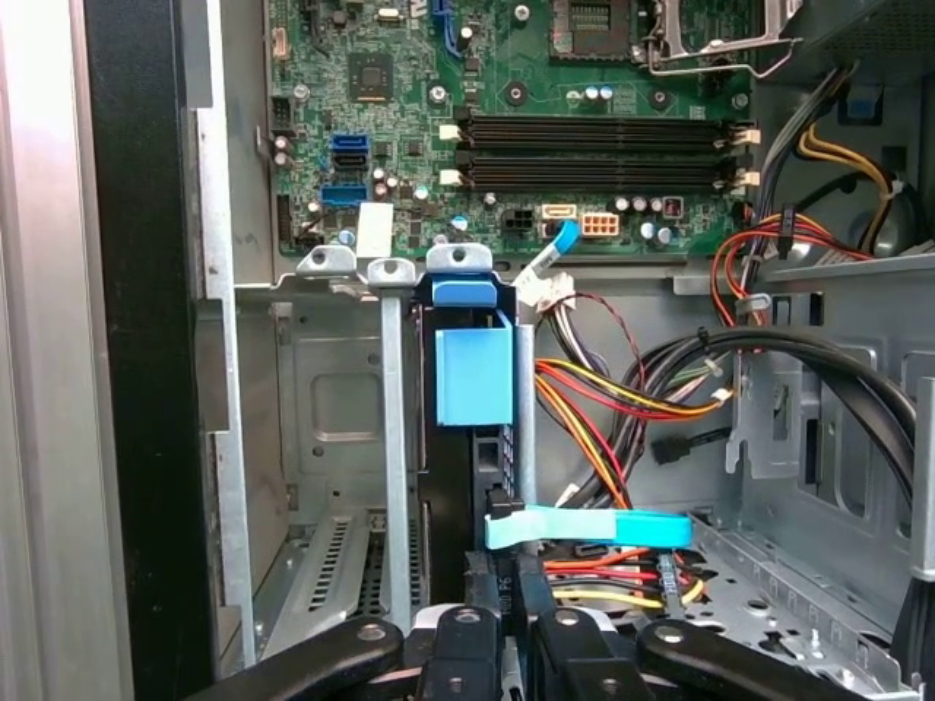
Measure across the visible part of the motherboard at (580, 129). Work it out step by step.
True size ≈ 23.3 cm
Edges: (271, 129), (750, 129)
Apparent size = 750 − 271 = 479 px
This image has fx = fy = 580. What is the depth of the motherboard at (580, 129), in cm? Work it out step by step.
Distance from the camera = focal length × true size ÷ apparent size = 580 × 23.3 ÷ 479 = 28.2 cm
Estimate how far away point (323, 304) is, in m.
0.298
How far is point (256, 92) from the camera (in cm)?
26.0
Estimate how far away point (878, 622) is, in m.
0.219
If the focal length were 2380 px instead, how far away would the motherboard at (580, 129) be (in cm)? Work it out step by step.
Distance from the camera = focal length × true size ÷ apparent size = 2380 × 23.3 ÷ 479 = 115.8 cm
